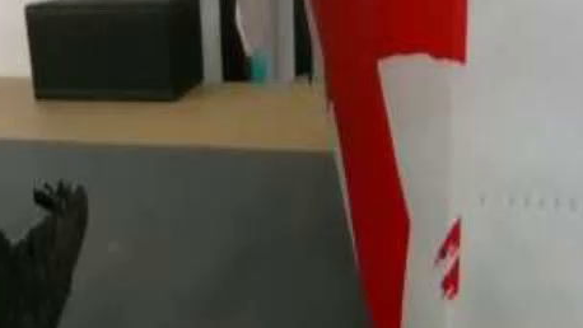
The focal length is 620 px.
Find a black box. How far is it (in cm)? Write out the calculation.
Pixel: (113, 47)
Opposite edges: (28, 47), (201, 47)
Size in pixels = 201 − 28 = 173 px
True size ≈ 22.6 cm
Distance = focal length × true size ÷ size in pixels = 620 × 22.6 ÷ 173 = 81.0 cm
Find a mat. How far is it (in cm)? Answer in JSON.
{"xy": [164, 322], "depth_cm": 39.4}
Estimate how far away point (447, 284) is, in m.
0.241
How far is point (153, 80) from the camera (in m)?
0.790
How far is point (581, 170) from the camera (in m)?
0.224
